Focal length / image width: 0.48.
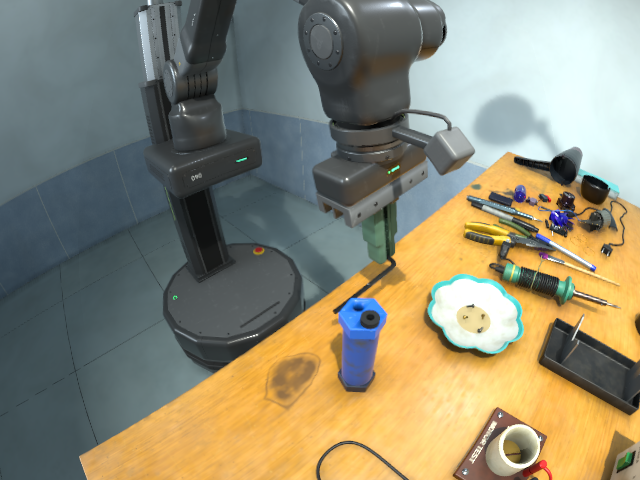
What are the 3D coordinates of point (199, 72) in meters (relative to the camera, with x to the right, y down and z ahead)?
(-0.276, -0.384, 0.595)

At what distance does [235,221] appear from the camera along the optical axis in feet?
6.432

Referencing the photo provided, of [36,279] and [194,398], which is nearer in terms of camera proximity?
[194,398]

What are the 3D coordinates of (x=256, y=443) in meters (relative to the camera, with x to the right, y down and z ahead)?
(-0.055, 0.177, 0.223)

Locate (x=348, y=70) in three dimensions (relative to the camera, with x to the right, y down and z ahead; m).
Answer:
(0.020, -0.117, 0.190)

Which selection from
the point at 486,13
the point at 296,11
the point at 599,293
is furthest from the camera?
the point at 296,11

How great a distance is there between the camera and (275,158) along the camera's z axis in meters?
2.204

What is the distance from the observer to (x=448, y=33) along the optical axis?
3.129 feet

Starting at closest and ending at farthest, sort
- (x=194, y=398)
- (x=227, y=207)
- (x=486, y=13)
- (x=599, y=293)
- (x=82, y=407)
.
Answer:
1. (x=194, y=398)
2. (x=599, y=293)
3. (x=486, y=13)
4. (x=82, y=407)
5. (x=227, y=207)

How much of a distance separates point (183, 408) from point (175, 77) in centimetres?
66.1

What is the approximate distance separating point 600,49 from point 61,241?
296.4cm

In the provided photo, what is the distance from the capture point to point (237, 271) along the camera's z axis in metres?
1.173

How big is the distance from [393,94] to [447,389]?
269 millimetres

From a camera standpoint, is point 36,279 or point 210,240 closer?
point 210,240

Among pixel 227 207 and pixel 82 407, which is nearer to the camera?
pixel 82 407

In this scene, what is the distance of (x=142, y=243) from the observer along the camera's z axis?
179.8cm

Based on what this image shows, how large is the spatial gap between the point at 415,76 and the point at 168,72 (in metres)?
1.010

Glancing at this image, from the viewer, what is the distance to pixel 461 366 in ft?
0.904

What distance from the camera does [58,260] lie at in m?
1.615

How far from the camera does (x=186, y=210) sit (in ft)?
3.195

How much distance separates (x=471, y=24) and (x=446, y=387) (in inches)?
48.23

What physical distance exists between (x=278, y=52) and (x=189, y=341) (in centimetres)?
170.6

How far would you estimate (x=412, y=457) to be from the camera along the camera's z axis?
0.206 meters
